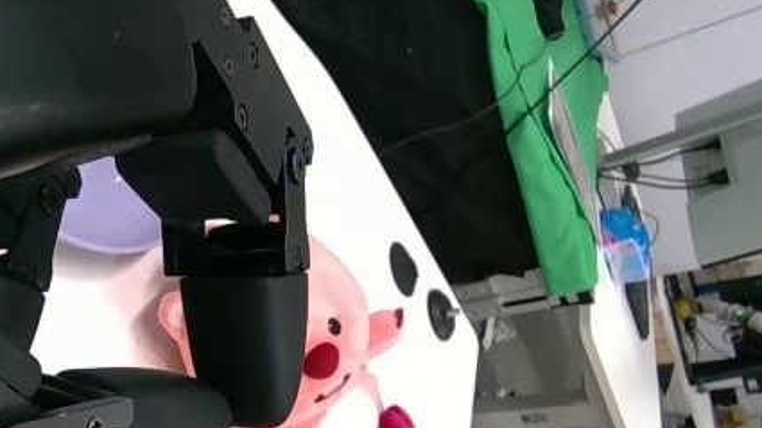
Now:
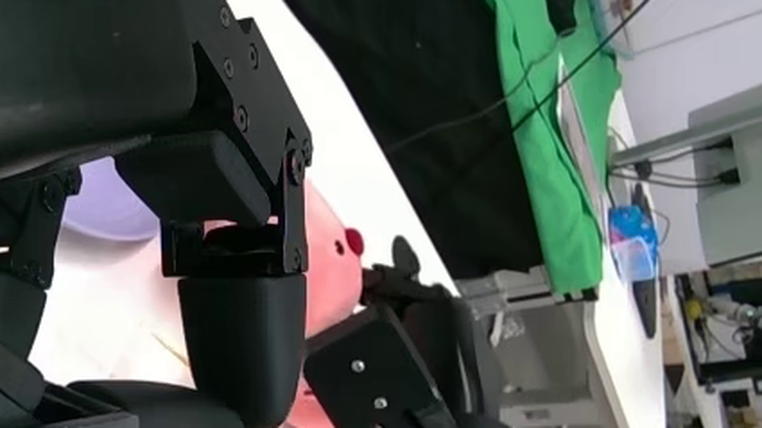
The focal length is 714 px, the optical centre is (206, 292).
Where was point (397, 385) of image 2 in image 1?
moved
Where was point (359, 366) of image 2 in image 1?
moved
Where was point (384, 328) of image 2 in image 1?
moved
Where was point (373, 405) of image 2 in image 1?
moved
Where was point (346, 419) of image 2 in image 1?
moved
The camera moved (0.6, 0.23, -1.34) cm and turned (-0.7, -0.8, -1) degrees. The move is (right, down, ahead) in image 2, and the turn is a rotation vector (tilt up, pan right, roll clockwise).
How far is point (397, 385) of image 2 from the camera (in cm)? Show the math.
Same point in image 1: it moved, so can't triangulate
Depth: about 31.1 cm
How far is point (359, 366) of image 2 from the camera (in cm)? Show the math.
Same point in image 1: it moved, so can't triangulate
Depth: about 31.4 cm
